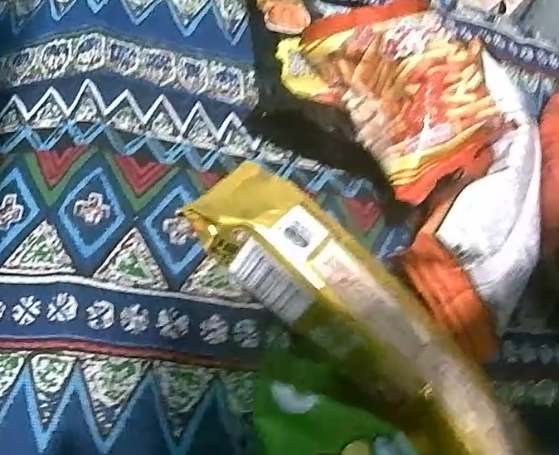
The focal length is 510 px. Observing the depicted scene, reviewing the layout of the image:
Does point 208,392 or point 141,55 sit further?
point 141,55

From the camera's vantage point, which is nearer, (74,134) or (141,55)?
(74,134)

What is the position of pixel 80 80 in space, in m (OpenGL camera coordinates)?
(-0.086, 0.070, -0.215)

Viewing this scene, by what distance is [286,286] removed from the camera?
7.06 inches

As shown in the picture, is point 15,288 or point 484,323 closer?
point 15,288

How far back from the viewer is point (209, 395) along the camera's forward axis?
180 mm

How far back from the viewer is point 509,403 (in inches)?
9.07

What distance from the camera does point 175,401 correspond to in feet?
0.567

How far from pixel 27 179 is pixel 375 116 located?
156 mm

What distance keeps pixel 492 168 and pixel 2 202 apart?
209 millimetres

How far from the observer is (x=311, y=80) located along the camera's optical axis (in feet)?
0.783

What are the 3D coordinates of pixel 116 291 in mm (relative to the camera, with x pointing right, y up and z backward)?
(-60, -23, -181)

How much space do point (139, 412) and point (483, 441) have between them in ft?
0.427

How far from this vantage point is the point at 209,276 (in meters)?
0.202

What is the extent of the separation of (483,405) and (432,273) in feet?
0.193

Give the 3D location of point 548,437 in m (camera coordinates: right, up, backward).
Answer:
(0.117, -0.076, -0.177)

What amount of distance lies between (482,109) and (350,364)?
126mm

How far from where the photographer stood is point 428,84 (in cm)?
20.8

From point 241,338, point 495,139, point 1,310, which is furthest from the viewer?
point 495,139

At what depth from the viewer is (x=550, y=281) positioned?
25.4cm

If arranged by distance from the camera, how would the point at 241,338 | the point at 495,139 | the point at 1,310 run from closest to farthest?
the point at 1,310
the point at 241,338
the point at 495,139

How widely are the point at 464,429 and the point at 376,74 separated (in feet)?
0.497

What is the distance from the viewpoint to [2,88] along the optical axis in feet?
0.707
